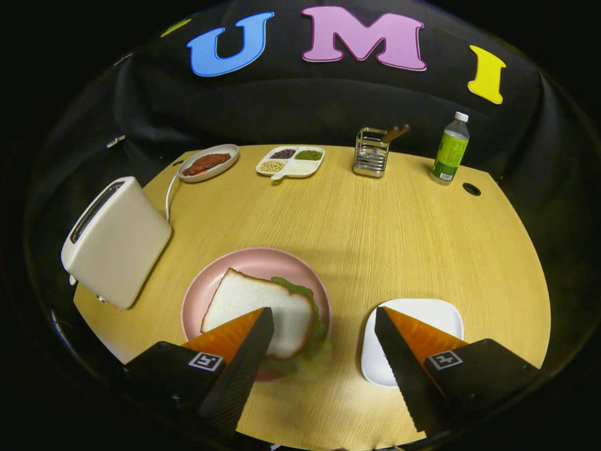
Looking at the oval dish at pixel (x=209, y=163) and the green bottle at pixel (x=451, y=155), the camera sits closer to the green bottle.
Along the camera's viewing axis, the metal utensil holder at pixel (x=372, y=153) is 0.406m out.
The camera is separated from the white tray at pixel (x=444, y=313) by 0.194m.
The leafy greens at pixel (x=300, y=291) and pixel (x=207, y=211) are 0.301m apart.
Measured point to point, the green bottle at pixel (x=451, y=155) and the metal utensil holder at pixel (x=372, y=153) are 0.190m apart.
